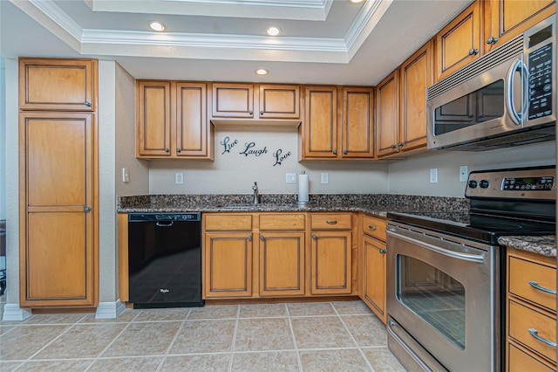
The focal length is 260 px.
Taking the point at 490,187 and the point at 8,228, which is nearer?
the point at 490,187

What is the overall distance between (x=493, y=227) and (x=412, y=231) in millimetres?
407

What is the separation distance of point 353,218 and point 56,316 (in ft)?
8.58

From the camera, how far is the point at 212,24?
6.15 ft

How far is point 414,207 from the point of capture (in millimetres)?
2379

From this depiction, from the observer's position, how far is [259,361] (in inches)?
61.6

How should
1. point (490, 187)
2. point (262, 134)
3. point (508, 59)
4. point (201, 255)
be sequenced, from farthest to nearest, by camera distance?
point (262, 134) > point (201, 255) > point (490, 187) > point (508, 59)

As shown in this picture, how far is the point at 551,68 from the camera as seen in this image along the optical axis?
94 cm

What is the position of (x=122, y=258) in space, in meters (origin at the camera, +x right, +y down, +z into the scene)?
(-1.33, 0.61, 2.20)

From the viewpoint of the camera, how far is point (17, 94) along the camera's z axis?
2.05 m

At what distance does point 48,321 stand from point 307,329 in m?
2.03

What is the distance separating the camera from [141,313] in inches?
85.4

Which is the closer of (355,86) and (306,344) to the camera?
(306,344)

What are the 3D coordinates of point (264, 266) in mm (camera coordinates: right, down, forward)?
(-128, 716, 2295)

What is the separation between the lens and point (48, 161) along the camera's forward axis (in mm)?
2078

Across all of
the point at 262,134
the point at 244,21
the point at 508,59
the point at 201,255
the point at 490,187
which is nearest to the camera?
the point at 508,59

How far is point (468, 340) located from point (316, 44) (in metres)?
2.11

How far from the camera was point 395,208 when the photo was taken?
2332mm

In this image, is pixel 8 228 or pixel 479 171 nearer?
pixel 479 171

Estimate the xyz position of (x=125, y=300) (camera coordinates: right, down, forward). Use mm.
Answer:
(-1315, 980, 2209)

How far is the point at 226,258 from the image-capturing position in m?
2.28

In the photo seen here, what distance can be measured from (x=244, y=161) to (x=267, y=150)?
11.0 inches

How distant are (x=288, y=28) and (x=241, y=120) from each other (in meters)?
0.94
